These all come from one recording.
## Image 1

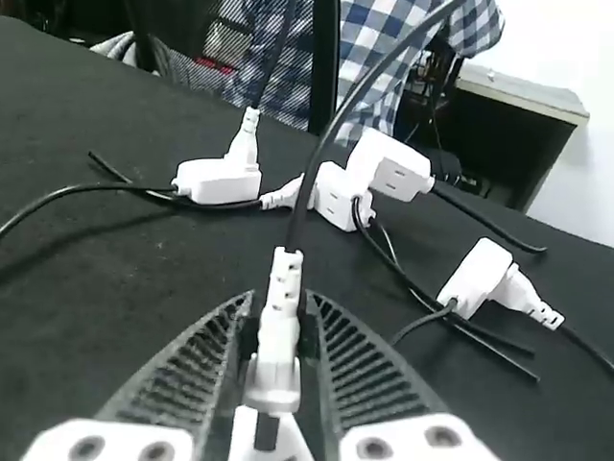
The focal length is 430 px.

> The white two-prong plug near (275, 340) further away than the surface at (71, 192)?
no
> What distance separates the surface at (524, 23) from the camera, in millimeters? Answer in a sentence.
I'd estimate 1261 millimeters.
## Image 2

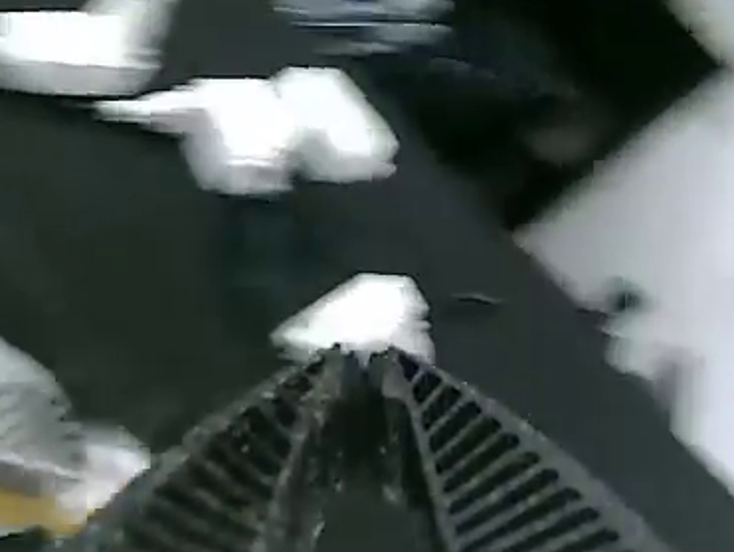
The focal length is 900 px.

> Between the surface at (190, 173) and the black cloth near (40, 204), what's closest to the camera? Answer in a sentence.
The black cloth near (40, 204) is closest.
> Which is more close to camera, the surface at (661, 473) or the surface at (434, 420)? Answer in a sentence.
The surface at (434, 420) is closest.
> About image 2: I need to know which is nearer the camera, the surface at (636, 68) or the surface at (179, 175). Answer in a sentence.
The surface at (179, 175) is nearer.
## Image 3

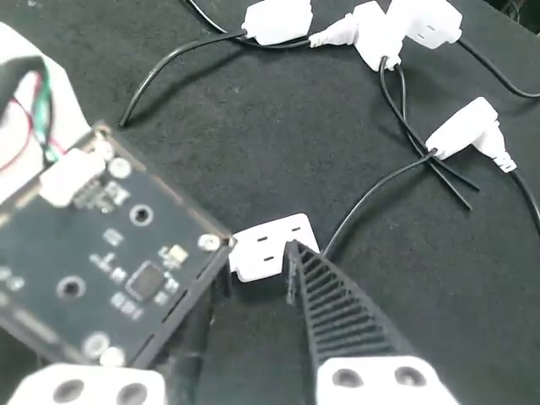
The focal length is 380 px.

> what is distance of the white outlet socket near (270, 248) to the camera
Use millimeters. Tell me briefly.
Roughly 222 millimeters.
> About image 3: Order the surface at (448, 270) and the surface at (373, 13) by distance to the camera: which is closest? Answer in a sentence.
The surface at (448, 270) is nearer the lens.
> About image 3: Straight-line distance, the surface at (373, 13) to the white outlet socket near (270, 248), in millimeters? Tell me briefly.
Roughly 185 millimeters in a straight line.
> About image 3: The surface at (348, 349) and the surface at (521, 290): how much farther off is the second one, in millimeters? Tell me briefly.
Looks like 151 millimeters.
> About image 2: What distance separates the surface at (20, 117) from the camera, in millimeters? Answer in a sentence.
Its depth is about 343 millimeters.
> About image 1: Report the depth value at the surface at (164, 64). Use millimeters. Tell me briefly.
Looks like 614 millimeters.
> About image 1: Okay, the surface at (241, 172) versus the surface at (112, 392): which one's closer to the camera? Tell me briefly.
The surface at (112, 392), by the look of it.
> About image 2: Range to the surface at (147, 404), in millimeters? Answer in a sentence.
It's roughly 308 millimeters from the lens.
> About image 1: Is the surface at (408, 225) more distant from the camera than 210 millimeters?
yes
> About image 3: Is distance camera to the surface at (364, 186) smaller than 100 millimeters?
no
